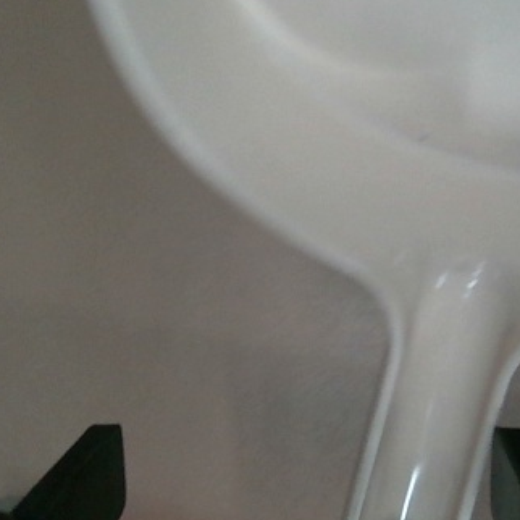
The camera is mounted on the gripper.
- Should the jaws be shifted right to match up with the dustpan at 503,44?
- yep
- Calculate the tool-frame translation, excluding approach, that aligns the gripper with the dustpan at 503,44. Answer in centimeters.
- right: 5.6 cm; up: 11.4 cm
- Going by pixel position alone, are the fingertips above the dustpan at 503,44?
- nope
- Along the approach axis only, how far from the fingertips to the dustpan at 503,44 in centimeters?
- 3.0 cm
